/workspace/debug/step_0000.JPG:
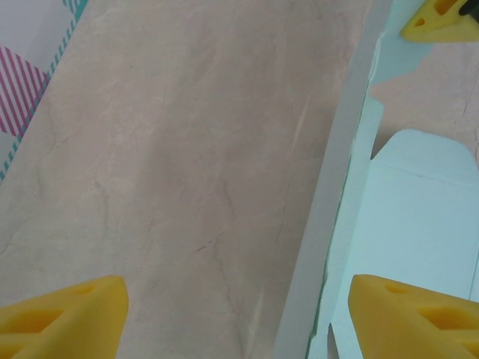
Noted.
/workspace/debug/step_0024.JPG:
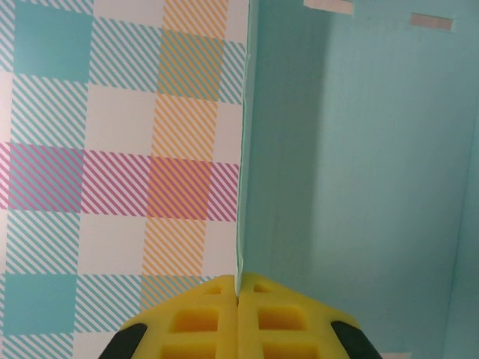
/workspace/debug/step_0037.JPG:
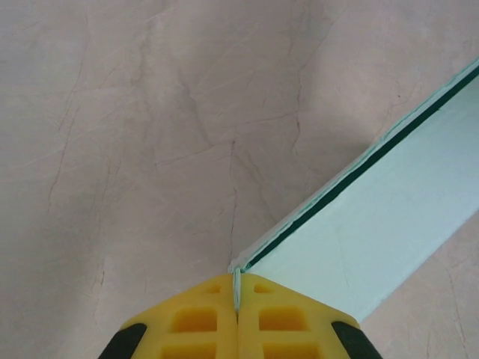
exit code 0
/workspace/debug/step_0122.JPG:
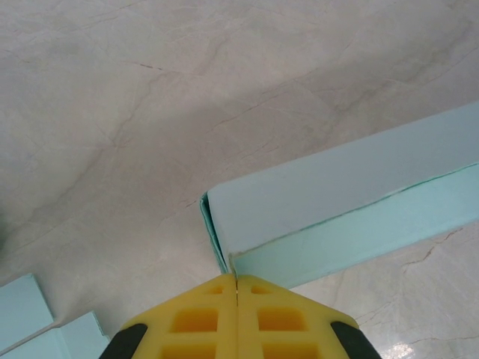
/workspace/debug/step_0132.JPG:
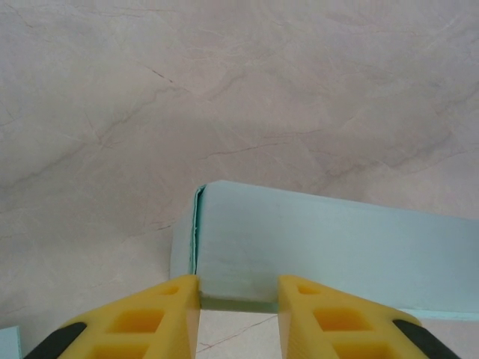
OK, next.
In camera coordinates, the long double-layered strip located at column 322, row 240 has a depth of 11 centimetres.
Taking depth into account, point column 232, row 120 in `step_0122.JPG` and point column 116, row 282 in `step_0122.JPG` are 14 centimetres apart.
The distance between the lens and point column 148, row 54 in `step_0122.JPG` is 23 centimetres.
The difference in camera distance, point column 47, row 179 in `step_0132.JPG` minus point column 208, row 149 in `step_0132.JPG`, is -3 centimetres.
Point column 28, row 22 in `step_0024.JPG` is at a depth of 37 centimetres.
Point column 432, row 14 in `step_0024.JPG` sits 13 centimetres from the camera.
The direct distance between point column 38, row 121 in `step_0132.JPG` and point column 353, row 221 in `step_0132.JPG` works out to 20 centimetres.
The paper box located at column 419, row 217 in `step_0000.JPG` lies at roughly 25 centimetres from the camera.
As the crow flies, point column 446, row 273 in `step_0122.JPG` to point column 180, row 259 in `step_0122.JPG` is 19 centimetres.
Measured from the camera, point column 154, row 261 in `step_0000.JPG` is 29 centimetres away.
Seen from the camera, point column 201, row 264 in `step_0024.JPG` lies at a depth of 45 centimetres.
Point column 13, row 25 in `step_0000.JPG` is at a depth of 32 centimetres.
